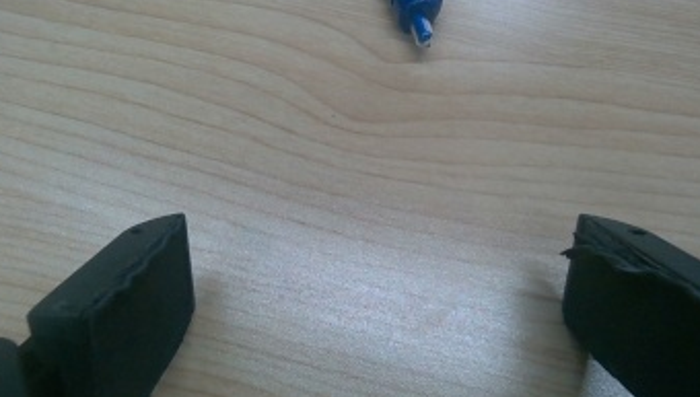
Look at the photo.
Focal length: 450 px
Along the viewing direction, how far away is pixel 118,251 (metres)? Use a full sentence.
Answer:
Along the camera's viewing axis, pixel 118,251 is 0.071m out.
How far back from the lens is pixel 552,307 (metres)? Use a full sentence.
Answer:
From the lens, pixel 552,307 is about 0.104m away.
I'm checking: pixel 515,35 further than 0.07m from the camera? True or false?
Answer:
true
